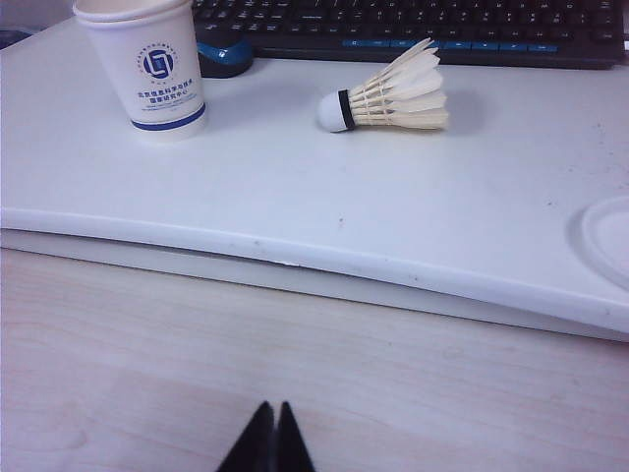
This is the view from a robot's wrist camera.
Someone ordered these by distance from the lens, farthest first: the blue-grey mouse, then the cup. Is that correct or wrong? correct
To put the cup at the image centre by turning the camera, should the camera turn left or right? left
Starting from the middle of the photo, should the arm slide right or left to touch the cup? left
